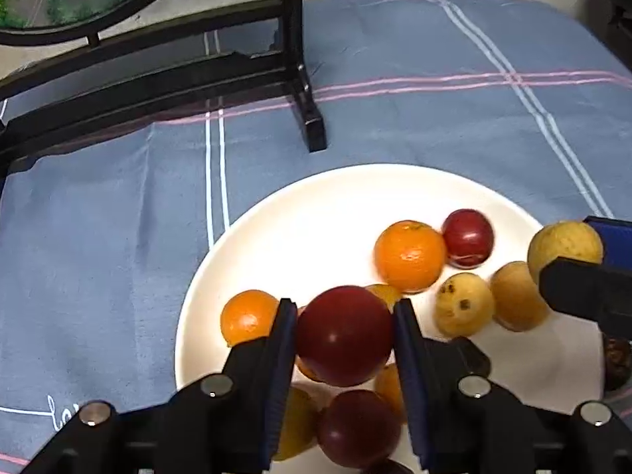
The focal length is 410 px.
Input: Going from the red fruit @ (x=344, y=339) to the black stand @ (x=46, y=129), what are the camera-frame left/right, up/down and forward/back distances? Roughly is fine.
Output: left 11 in; up 4 in; forward 8 in
Input: Across the image, toward the white plate @ (x=308, y=240), which way does the black stand @ (x=46, y=129) need to go? Left or right?
Output: right
Input: From the camera's view, compared with the black stand @ (x=46, y=129), is the dark fruit @ (x=360, y=429) right or left?
Output: right
Input: Is the red fruit @ (x=344, y=339) too wide to fit in the gripper, which opens to 0.6 in?
Output: yep
Input: Would getting the dark fruit @ (x=360, y=429) to the black stand @ (x=46, y=129) involve moving it closer to the camera or farther from the camera?
Output: farther
Input: The white plate @ (x=308, y=240) stays put while the dark fruit @ (x=360, y=429) is moved to it. Is that move closer to the camera or farther from the camera?
Output: farther
Input: Which direction on screen, down or up, brings the red fruit @ (x=344, y=339) to the white plate @ (x=308, y=240)?
Output: up
